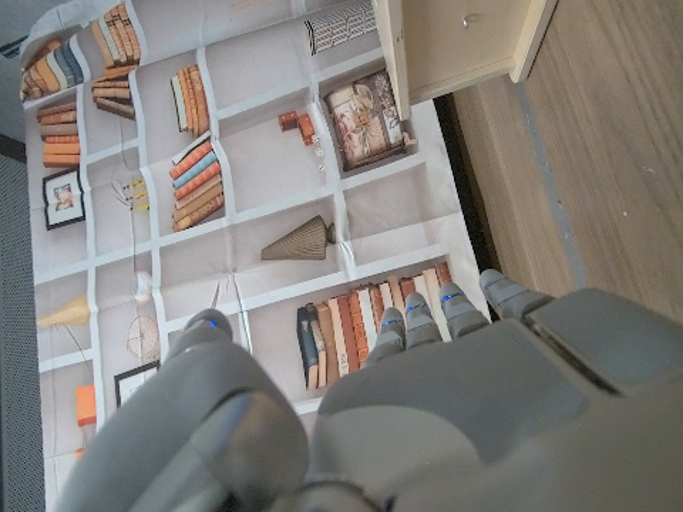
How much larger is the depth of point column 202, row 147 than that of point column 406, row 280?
147 mm.
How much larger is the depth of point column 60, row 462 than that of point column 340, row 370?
103 mm.
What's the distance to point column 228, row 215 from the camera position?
592 mm.
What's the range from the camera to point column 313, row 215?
551 mm.
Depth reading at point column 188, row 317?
569 mm.
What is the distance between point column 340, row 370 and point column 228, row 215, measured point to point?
325 mm.
